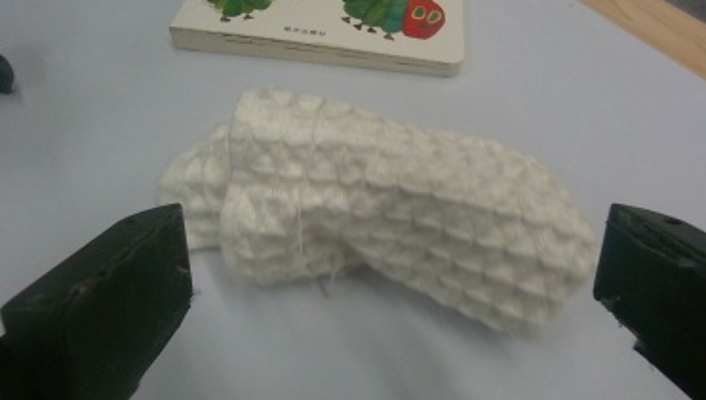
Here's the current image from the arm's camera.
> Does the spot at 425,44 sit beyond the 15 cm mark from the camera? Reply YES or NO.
YES
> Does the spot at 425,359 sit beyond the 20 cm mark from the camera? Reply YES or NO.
NO
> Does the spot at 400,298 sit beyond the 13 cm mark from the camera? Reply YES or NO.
YES
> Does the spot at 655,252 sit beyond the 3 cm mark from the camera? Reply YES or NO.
YES
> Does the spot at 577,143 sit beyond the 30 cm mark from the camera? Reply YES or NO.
NO
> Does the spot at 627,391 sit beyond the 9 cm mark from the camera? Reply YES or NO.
YES
